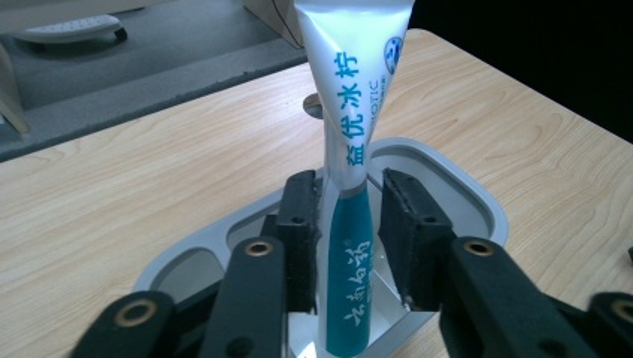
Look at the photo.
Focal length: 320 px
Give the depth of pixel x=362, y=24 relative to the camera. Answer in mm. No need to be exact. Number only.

85

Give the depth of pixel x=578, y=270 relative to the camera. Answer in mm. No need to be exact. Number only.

251

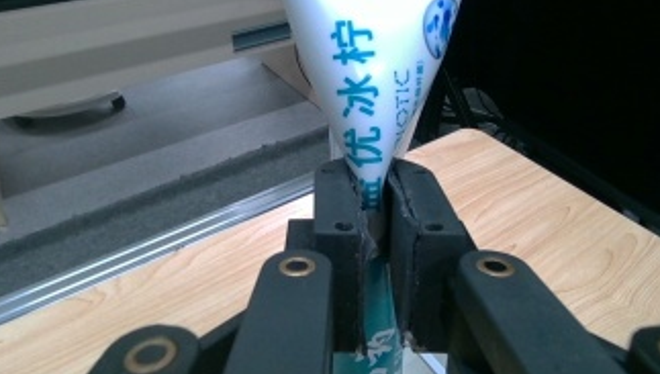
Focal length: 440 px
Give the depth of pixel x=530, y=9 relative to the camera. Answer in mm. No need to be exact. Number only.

1091

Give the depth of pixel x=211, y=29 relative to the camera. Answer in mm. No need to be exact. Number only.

1280

